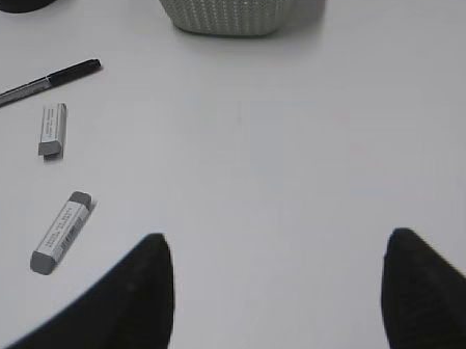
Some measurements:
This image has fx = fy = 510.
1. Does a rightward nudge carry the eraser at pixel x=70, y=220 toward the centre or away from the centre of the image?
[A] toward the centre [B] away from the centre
A
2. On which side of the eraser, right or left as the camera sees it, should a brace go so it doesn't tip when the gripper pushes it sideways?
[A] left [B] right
A
